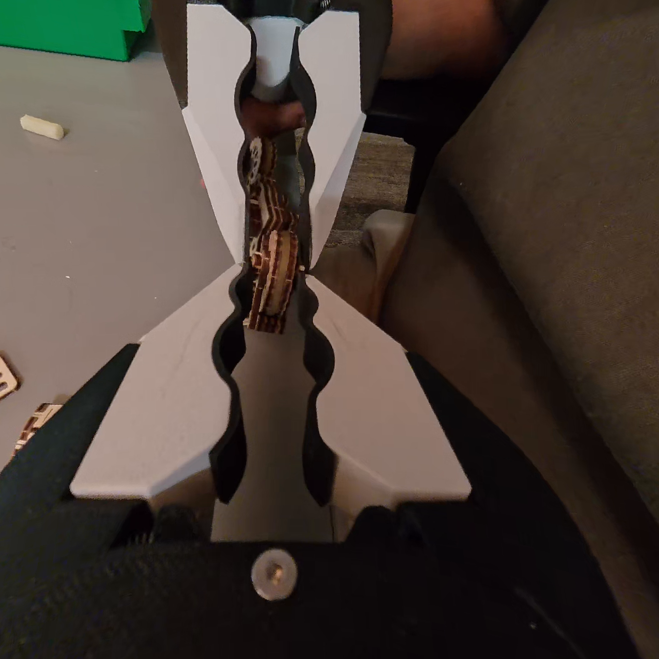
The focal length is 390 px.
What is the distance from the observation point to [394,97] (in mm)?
299

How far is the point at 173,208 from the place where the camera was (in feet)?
0.740

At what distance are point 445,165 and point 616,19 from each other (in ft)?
0.307

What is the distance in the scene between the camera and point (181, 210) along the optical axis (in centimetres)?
22.6

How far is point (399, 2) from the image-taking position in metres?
0.262

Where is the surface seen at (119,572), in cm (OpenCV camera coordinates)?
(-2.8, 3.1, 4.9)

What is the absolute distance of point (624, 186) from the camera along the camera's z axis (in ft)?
0.415

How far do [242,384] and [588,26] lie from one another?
0.634 ft

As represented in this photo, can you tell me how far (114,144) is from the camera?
0.242 metres

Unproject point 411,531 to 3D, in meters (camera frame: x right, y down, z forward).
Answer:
(0.012, 0.032, 0.066)

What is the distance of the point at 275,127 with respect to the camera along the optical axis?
20.6cm

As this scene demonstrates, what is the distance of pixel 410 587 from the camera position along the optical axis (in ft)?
0.172

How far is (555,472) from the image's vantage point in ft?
0.490

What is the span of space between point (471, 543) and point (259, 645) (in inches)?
1.31

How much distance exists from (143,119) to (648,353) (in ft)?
1.012

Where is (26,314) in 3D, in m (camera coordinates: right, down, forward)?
(-0.149, -0.008, 0.172)
